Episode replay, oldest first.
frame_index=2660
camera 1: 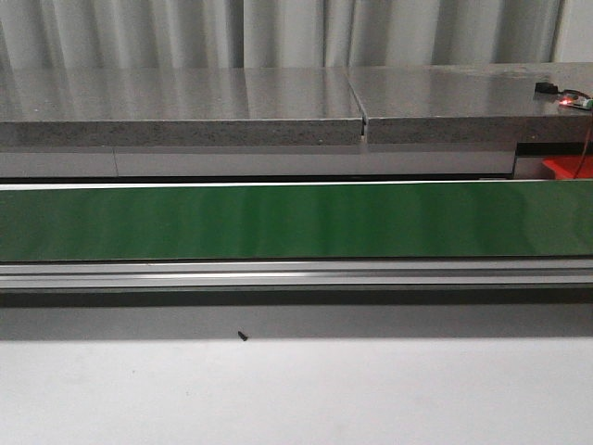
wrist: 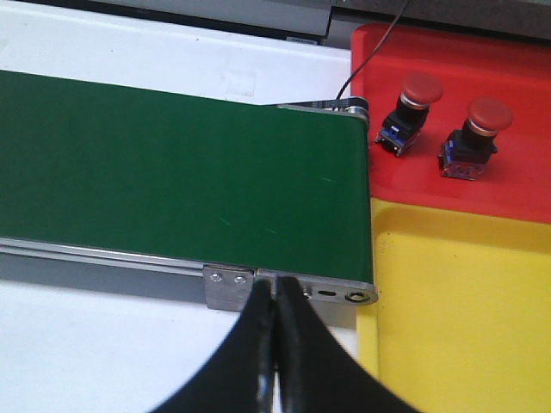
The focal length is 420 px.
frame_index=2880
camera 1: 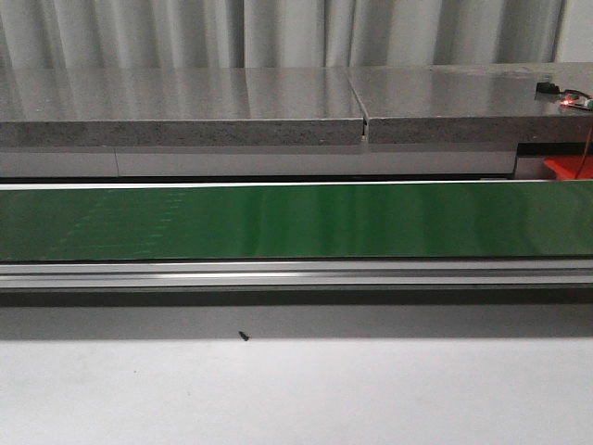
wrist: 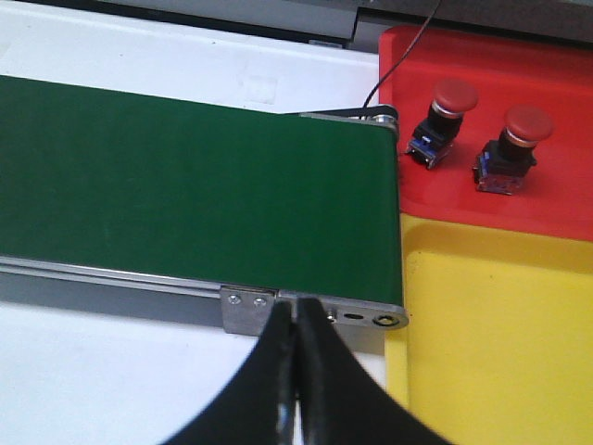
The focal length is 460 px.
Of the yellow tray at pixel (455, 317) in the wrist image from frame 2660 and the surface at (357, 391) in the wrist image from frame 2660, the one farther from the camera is the yellow tray at pixel (455, 317) in the wrist image from frame 2660.
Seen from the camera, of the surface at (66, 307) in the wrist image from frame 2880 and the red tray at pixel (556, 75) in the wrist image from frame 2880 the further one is the red tray at pixel (556, 75) in the wrist image from frame 2880.
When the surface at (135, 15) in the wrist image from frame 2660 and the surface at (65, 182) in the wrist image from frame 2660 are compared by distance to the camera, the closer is the surface at (65, 182) in the wrist image from frame 2660.
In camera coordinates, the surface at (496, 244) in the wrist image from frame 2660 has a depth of 15 inches.
